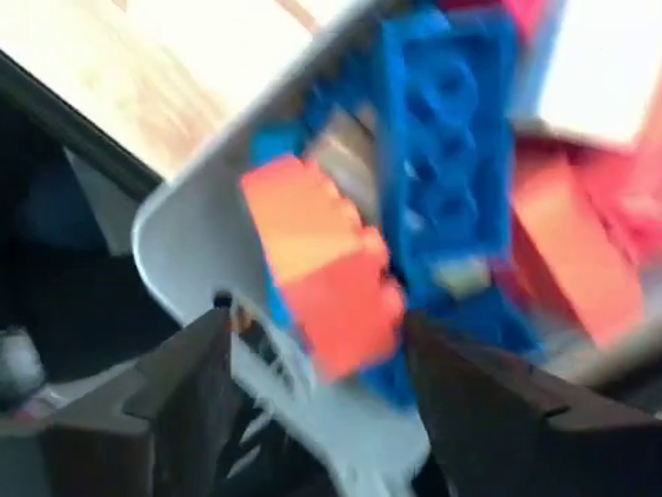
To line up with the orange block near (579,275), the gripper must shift right.
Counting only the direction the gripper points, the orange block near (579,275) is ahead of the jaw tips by 2.1 cm.
